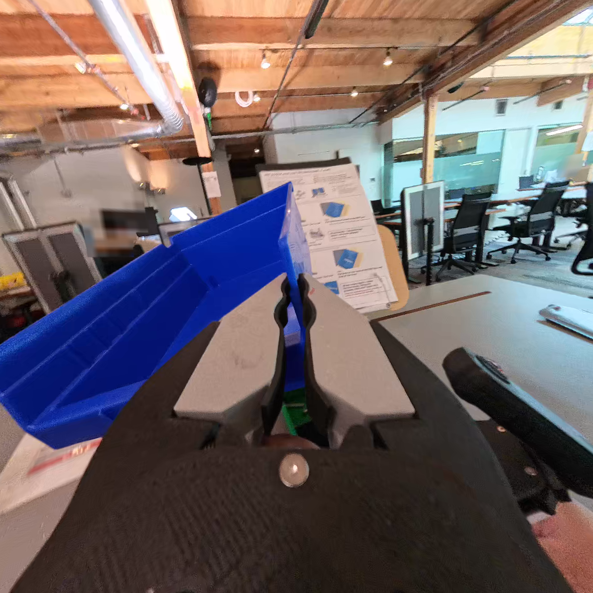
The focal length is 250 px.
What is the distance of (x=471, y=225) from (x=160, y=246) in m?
3.58

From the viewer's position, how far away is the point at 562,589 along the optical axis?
0.130ft

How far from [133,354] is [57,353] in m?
0.06

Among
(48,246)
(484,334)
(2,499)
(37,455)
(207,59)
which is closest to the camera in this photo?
(2,499)

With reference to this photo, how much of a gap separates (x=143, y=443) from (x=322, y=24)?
5.09 meters

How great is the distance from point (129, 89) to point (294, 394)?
5.73 metres

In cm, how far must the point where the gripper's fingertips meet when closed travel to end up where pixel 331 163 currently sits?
70.7

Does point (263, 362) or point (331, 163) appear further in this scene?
point (331, 163)

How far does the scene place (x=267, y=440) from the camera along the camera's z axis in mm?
175

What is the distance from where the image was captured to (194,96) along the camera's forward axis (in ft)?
11.06

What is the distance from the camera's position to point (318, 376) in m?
0.07

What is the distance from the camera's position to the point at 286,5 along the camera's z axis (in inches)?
122.31

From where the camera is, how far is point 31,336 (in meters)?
0.17

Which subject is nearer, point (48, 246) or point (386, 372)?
point (386, 372)

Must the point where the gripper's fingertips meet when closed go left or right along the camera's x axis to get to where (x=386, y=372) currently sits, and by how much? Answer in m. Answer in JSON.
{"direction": "right", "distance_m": 0.028}

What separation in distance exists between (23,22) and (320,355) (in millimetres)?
5068

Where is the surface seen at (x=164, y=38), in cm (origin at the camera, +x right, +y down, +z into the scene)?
(-133.3, -260.2, 251.2)

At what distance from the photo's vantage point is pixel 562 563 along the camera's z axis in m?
0.26

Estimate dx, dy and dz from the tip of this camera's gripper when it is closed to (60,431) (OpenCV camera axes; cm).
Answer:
(-14.4, 9.8, 0.1)

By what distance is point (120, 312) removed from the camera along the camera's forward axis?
24.2cm

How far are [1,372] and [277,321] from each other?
0.18 meters

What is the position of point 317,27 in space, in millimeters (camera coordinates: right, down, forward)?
(296, -3706, 3433)

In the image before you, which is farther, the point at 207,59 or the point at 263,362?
the point at 207,59

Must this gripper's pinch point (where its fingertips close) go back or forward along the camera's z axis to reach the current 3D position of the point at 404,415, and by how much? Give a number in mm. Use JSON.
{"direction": "back", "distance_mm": 89}

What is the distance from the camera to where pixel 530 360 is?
538mm

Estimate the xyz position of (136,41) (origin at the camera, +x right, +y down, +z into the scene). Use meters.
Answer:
(-1.448, -2.305, 2.249)

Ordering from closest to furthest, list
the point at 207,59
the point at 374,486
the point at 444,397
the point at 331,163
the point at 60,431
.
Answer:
the point at 374,486 < the point at 444,397 < the point at 60,431 < the point at 331,163 < the point at 207,59
